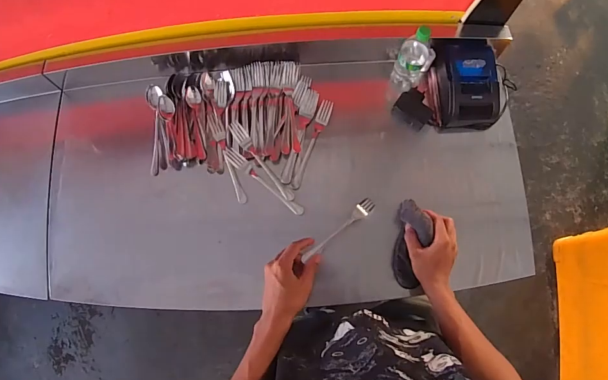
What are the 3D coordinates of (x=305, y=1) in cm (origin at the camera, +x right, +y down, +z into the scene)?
(-0.2, -33.3, 64.3)

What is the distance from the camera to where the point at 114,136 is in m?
0.744

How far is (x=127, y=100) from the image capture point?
0.745 metres

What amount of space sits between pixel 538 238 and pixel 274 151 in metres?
1.350

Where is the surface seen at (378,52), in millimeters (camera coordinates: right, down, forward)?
(160, -300, 813)

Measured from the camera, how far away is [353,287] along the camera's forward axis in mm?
663

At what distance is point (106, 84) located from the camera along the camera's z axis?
0.765 metres

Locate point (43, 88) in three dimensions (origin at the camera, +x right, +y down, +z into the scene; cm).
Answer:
(-63.8, -22.4, 77.6)

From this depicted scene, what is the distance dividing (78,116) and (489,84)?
0.865 metres

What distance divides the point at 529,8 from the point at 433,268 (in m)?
1.804

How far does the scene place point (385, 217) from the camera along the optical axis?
702 millimetres

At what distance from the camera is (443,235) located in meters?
0.629

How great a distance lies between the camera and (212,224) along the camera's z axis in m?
0.718

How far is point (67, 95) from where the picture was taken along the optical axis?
2.548 ft

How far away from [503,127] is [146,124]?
73.1 centimetres

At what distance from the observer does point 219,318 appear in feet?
4.417
